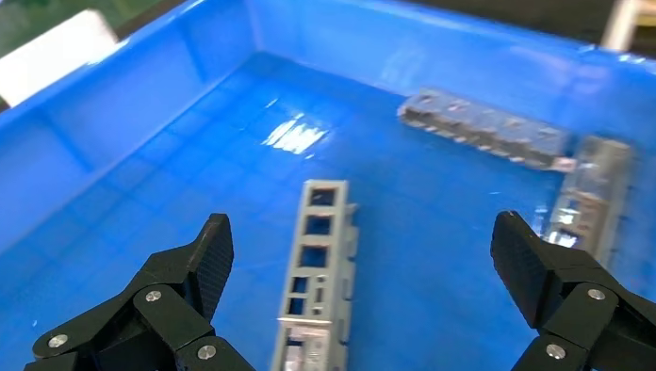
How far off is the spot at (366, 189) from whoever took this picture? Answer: 11.2 in
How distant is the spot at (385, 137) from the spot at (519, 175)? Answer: 3.9 in
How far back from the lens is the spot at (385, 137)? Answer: 12.4 in
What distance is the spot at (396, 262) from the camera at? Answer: 9.8 in
